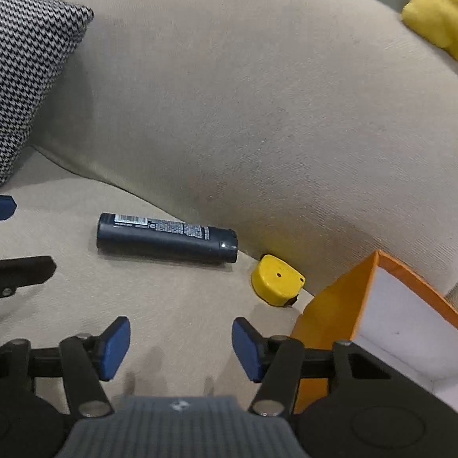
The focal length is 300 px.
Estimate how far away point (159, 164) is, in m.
0.248
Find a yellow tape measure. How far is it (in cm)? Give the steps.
Pixel: (276, 281)
Edge pixels: (255, 268), (297, 296)
Span in pixels = √((297 − 255)² + (296 − 268)²) = 50 px
Physical span ≈ 4.3 cm
Depth = focal length × physical span ÷ span in pixels = 300 × 4.3 ÷ 50 = 25.8 cm
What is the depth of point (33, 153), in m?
0.309
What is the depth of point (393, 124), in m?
0.157
